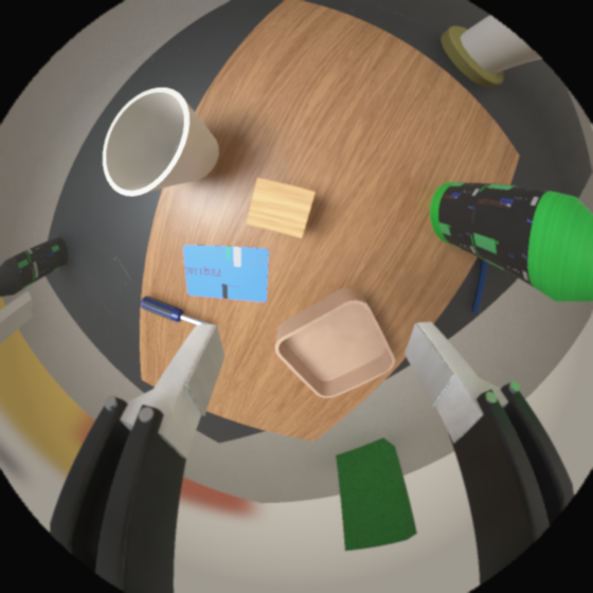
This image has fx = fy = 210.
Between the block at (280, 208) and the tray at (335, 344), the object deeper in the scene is the tray.
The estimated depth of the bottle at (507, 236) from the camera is 8.0 cm.
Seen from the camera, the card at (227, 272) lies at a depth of 19.6 cm.
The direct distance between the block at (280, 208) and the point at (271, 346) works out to 15.5 cm.
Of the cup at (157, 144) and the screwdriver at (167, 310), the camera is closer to the cup.
